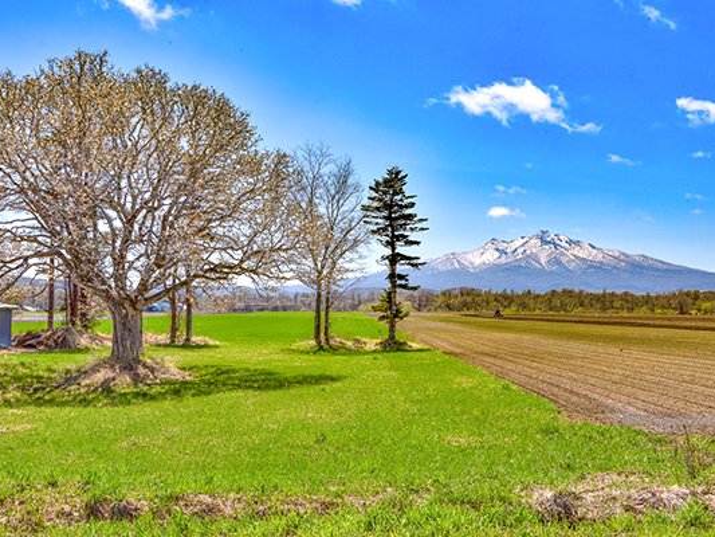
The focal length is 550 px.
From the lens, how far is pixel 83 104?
24141 millimetres

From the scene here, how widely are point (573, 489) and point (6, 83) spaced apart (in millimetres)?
26556

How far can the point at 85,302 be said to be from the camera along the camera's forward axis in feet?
156

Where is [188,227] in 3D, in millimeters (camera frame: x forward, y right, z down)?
(25520, -7824, -1891)

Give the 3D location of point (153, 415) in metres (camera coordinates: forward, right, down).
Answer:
(17.68, -6.54, 4.71)

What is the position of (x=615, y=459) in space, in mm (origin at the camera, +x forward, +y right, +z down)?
(12027, 5546, 4119)

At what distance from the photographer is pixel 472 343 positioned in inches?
2379

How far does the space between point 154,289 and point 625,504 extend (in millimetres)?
23444

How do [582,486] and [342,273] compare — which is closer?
[582,486]

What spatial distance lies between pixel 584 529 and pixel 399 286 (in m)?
43.7

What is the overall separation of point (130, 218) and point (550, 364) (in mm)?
27893

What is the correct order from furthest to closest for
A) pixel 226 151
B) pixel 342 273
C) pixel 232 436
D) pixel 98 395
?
1. pixel 342 273
2. pixel 226 151
3. pixel 98 395
4. pixel 232 436

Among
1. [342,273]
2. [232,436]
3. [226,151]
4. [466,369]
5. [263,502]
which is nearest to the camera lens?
[263,502]

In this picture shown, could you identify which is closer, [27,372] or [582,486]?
[582,486]

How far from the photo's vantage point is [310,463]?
11.5 metres

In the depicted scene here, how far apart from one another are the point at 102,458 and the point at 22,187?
16787mm

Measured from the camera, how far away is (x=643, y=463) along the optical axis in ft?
37.7

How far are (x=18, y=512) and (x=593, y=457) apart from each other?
1118 centimetres

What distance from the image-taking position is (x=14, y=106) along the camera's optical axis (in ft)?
77.2

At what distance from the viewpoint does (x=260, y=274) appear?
93.1ft

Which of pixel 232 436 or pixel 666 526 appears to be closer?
pixel 666 526

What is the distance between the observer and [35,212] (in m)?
24.4

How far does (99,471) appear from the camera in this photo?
413 inches
